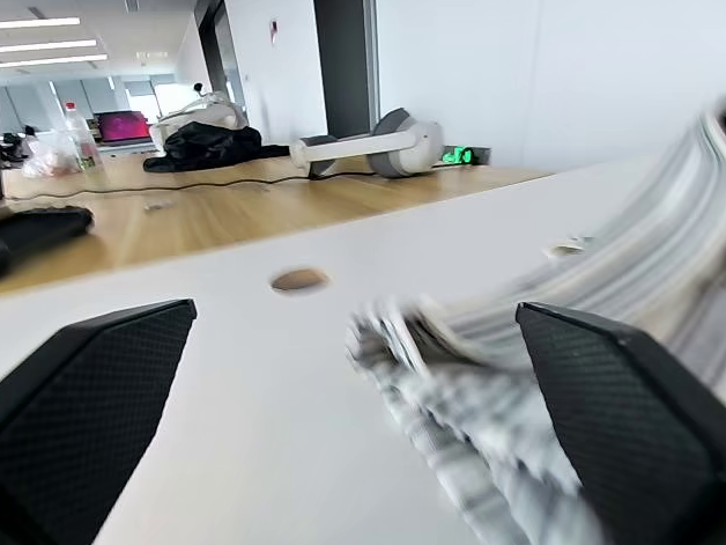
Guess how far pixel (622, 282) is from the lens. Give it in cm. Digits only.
20.4
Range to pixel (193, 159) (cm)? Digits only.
111.0
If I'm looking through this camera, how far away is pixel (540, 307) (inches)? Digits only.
3.5
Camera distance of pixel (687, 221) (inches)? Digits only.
7.7
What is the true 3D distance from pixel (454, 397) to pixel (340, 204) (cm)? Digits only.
50.1
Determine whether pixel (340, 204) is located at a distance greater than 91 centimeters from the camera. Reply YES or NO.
NO
